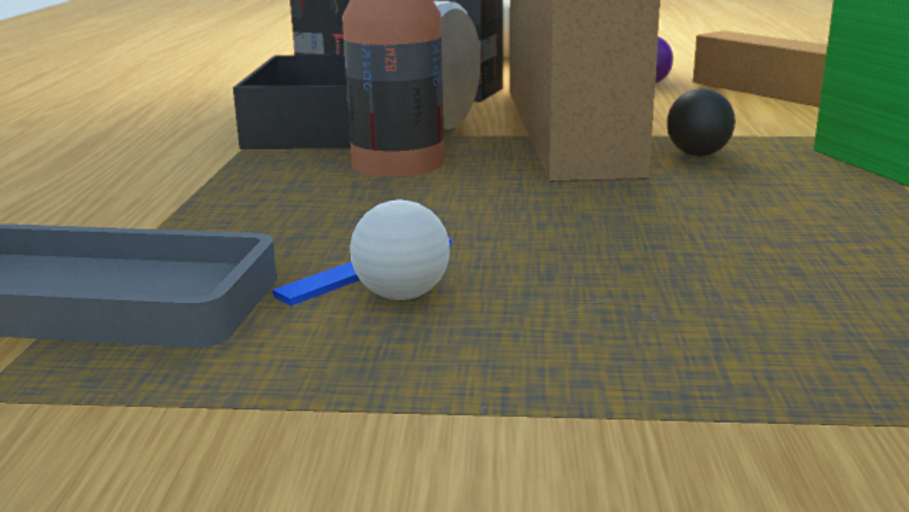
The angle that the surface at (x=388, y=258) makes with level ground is 78°.
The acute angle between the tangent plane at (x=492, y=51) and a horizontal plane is 90°.
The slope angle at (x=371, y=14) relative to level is 61°.
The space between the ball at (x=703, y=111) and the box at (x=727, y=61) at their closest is 14.3 cm.
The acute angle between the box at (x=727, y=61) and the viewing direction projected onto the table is 36°.
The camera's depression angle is 22°.
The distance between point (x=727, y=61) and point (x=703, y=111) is 21.2 cm.
